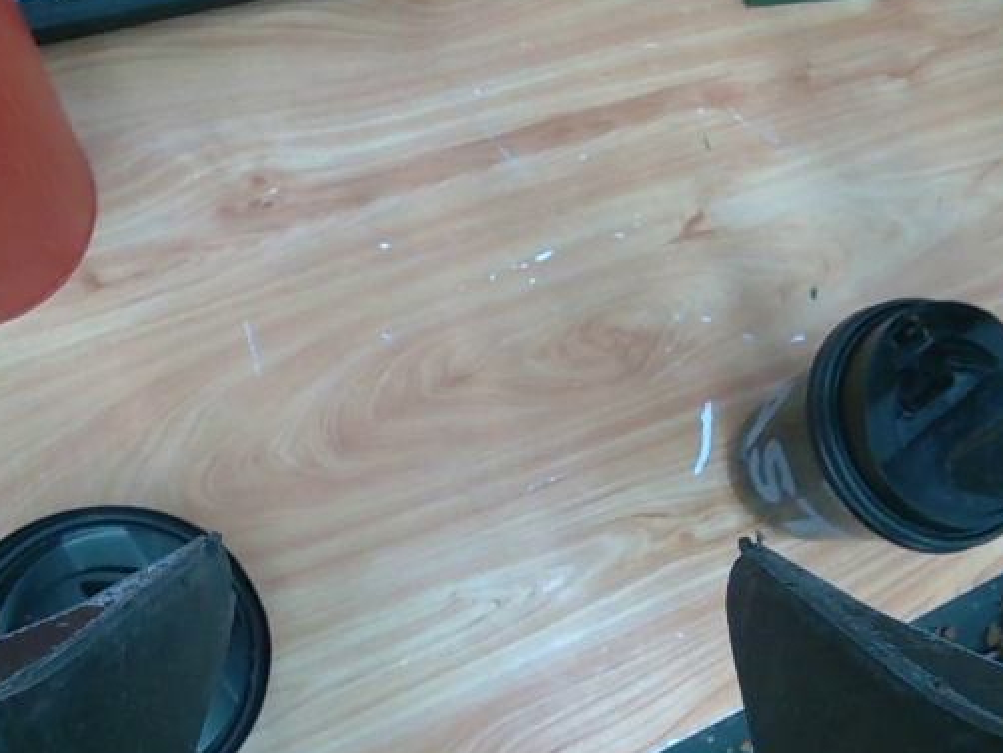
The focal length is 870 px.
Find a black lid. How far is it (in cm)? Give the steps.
Location: (922, 366)
Edges: (906, 546), (936, 303)
Size in the image = sqrt((936 - 906)^2 + (546 - 303)^2) = 245 px
Real size ≈ 8.2 cm
Distance = focal length * real size / size in the image = 870 * 8.2 / 245 = 29.1 cm
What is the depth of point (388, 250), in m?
0.365
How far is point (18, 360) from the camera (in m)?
0.324
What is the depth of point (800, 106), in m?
0.429
